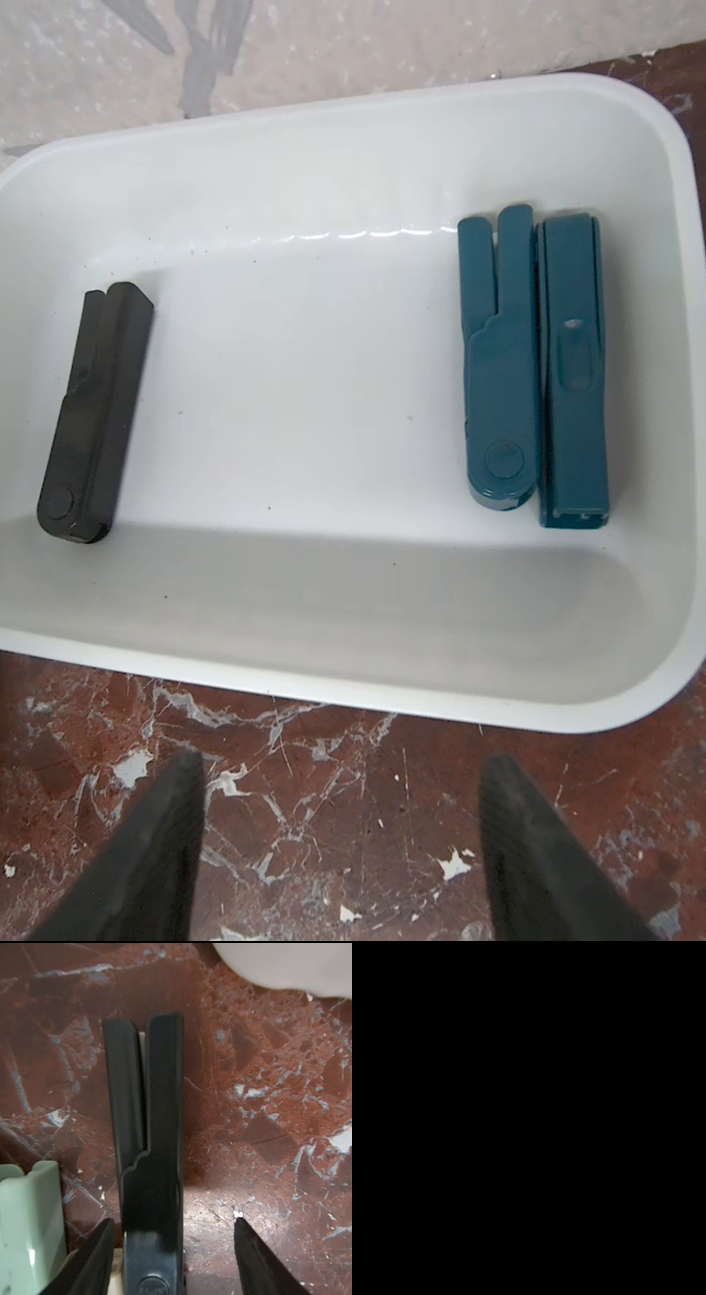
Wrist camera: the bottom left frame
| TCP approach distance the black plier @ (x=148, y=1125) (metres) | 0.02 |
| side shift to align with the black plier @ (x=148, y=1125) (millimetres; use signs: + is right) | -11 |
